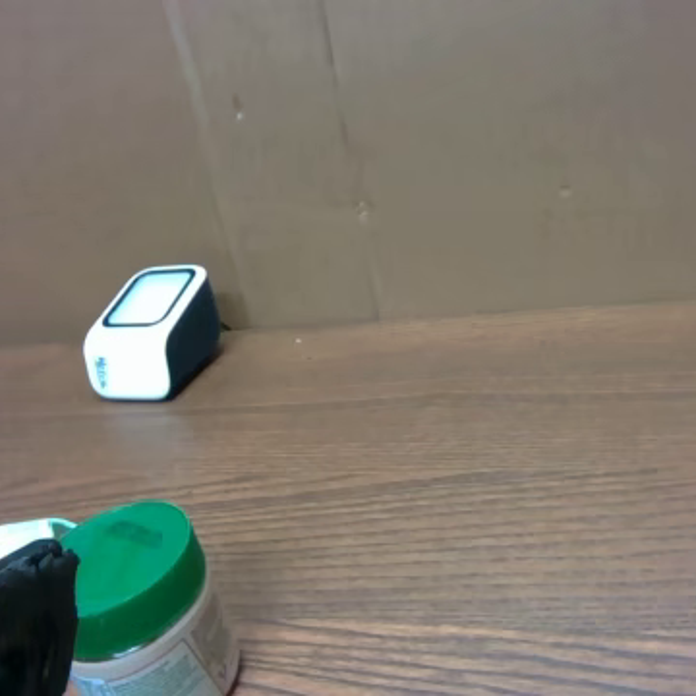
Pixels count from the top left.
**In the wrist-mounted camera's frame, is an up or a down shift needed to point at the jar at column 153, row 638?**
down

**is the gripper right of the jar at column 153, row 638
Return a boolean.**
true

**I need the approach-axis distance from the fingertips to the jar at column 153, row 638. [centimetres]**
10.2 cm

